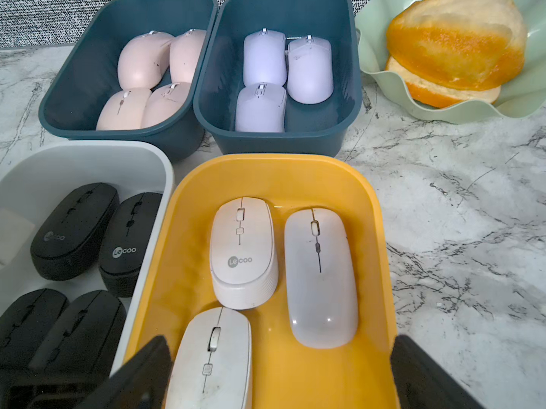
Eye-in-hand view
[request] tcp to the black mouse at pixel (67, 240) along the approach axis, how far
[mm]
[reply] 133mm along the approach axis.
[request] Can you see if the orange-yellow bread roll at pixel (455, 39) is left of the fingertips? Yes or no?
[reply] No.
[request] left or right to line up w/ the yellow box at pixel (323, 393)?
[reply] Pretty sure it's right.
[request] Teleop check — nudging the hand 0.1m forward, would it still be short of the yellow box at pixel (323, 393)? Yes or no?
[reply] No.
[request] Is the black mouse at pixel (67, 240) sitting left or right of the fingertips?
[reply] It's left for the black mouse at pixel (67, 240).
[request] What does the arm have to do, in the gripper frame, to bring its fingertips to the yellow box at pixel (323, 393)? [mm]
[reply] It's 30mm right, 118mm down and 55mm forward.
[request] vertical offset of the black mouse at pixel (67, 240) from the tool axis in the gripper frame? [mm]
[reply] It's 41mm down.
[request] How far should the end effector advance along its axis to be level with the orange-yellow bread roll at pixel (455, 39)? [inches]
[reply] Around 9.4in forward.
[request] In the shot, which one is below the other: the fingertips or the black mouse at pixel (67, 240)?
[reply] In the shot, the fingertips are below the black mouse at pixel (67, 240).
